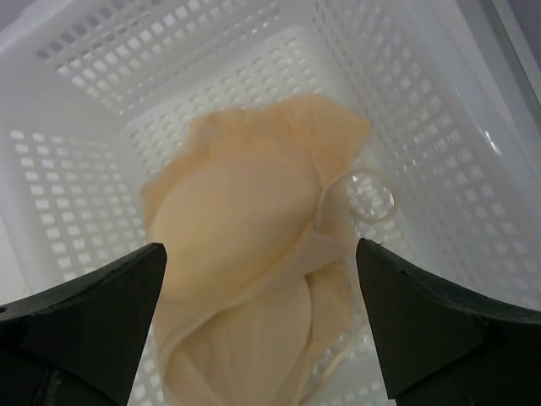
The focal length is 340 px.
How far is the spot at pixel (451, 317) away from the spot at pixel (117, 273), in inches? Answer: Around 3.7 inches.
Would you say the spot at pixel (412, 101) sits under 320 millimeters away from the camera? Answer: Yes.
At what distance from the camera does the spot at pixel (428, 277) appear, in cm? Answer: It's about 9.8 centimeters away.
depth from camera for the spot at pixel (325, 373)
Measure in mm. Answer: It's 253 millimeters away.
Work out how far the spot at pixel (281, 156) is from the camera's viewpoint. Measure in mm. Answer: It's roughly 265 millimeters from the lens.
